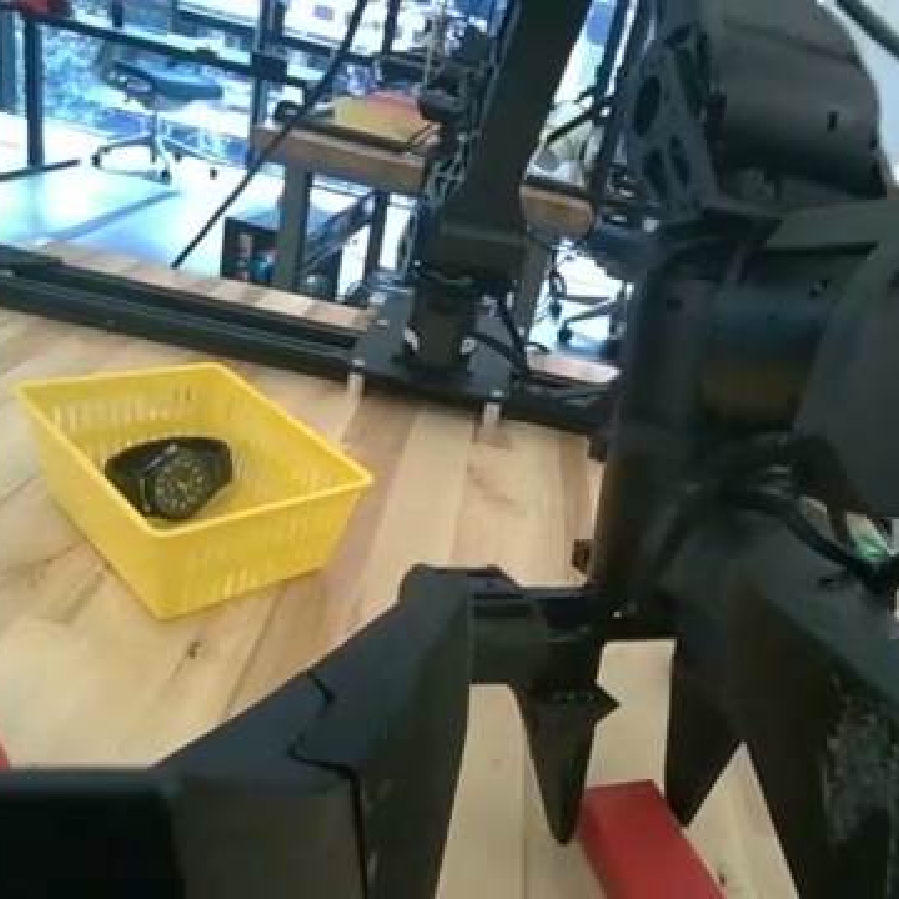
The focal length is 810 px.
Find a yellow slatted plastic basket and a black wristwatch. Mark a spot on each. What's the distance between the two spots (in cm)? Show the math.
Yellow slatted plastic basket: at (263, 535), depth ≈ 36.4 cm
Black wristwatch: at (168, 473), depth ≈ 41.2 cm
Difference across the image ≈ 7.0 cm
Depth difference = 41.2 − 36.4 = 4.8 cm
Total distance = √(difference across the image² + depth difference²) = √(7.0² + 4.8²) = 8.5 cm
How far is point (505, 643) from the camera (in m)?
0.24
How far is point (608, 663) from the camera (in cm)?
40.6
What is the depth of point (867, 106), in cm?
24.8
